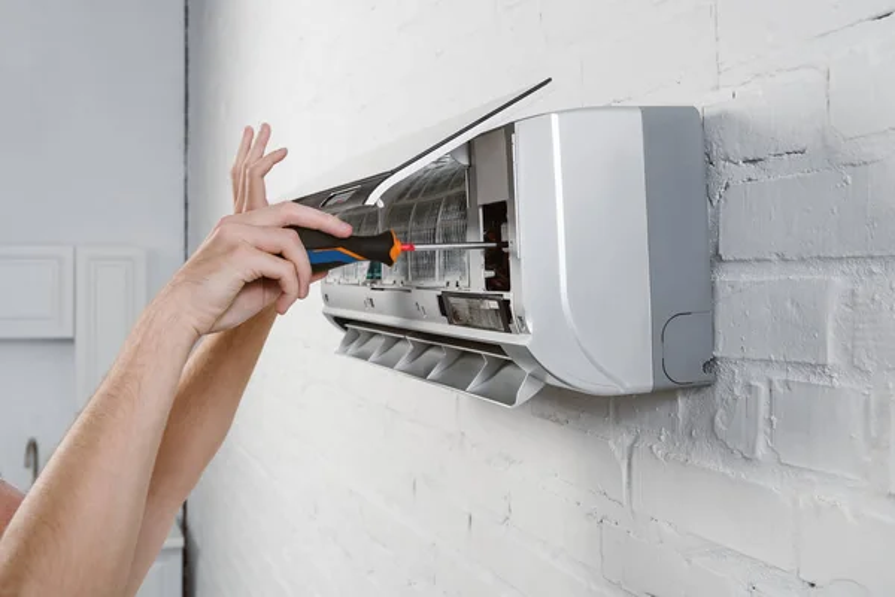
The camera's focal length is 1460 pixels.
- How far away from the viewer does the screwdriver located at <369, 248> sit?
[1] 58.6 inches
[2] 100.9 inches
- 1
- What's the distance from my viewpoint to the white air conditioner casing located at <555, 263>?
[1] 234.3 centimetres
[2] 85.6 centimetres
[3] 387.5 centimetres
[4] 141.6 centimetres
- 4
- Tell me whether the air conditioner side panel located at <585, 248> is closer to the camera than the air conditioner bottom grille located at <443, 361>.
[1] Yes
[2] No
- 1
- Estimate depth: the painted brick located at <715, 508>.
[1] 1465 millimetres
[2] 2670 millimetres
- 1
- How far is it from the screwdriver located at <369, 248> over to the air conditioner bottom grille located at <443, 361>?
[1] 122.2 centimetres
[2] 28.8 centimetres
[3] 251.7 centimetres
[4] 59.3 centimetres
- 2
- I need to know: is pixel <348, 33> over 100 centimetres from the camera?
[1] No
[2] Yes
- 2
